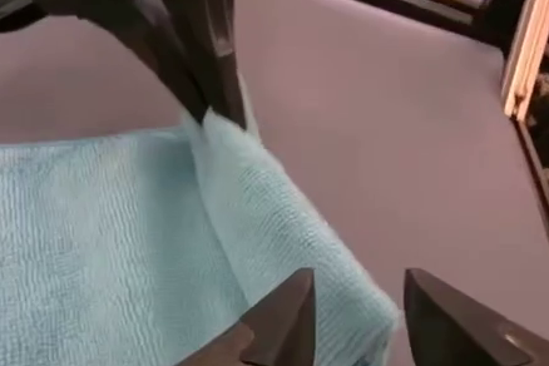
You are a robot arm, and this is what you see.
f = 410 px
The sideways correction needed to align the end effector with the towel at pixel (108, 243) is 10.0 cm left.
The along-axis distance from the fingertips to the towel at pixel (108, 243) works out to 5.9 cm.
